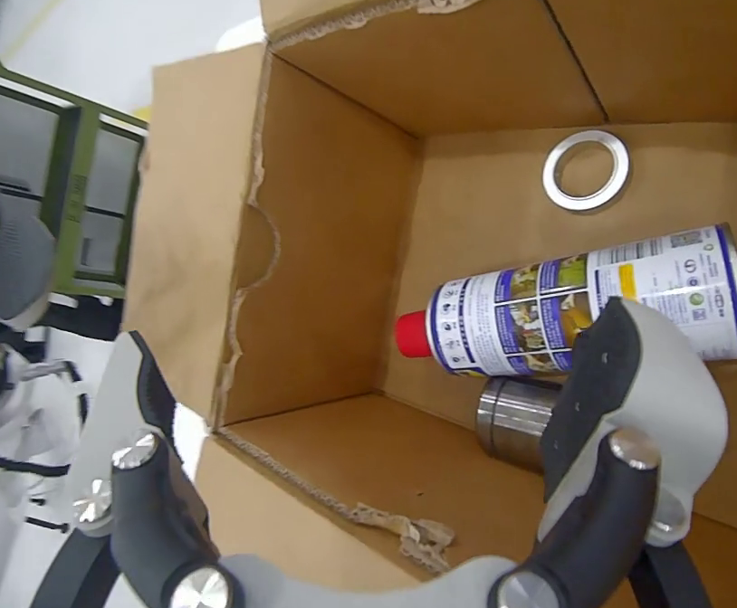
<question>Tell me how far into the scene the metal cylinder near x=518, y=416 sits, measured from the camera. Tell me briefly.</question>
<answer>25.1 centimetres, roughly.</answer>
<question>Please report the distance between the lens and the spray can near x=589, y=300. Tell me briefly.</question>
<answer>Roughly 21.2 centimetres.</answer>
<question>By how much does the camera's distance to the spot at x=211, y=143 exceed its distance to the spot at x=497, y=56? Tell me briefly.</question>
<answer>5.4 centimetres farther.</answer>
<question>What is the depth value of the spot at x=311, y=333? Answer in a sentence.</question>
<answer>It's about 30.2 centimetres away.</answer>
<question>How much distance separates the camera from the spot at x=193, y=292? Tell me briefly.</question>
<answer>Somewhere near 26.8 centimetres.</answer>
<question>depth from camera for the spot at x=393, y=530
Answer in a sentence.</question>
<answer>The camera is 19.1 centimetres from the spot at x=393, y=530.</answer>
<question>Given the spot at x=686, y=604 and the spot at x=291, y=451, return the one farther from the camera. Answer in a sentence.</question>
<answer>That's the spot at x=291, y=451.</answer>
